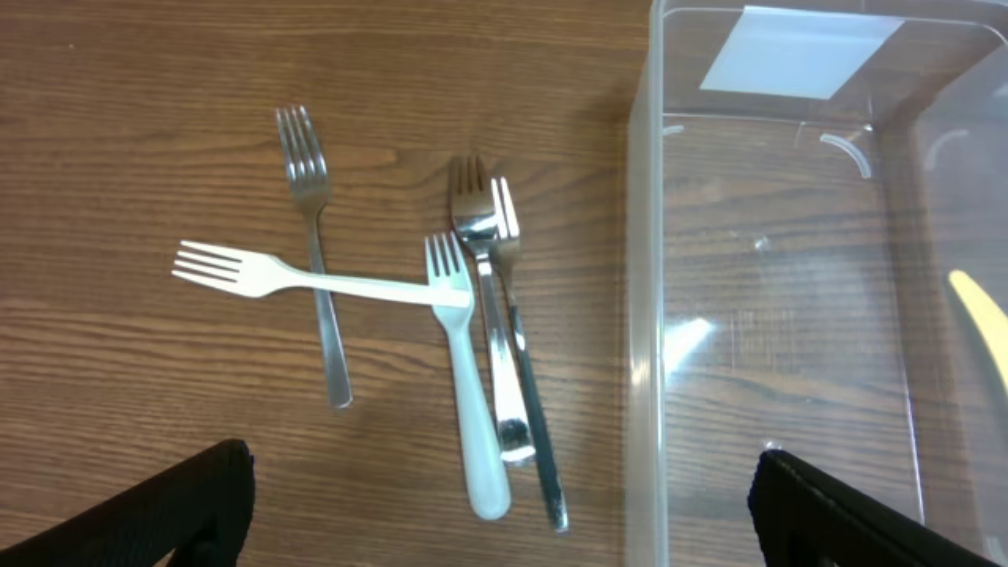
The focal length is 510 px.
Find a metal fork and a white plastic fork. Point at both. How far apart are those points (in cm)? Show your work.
Metal fork: pixel (474, 214), depth: about 30.8 cm
White plastic fork: pixel (243, 273), depth: about 30.5 cm
Offset across the image: about 14.3 cm
Depth offset = 30.8 - 30.5 = 0.3 cm
Total distance = sqrt(offset across the image^2 + depth offset^2) = sqrt(14.3^2 + 0.3^2) = 14.3 cm
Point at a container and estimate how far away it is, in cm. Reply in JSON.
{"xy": [816, 151], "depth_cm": 32.9}
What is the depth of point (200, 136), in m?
0.332
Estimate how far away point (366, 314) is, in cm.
30.4
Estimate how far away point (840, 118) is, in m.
0.328
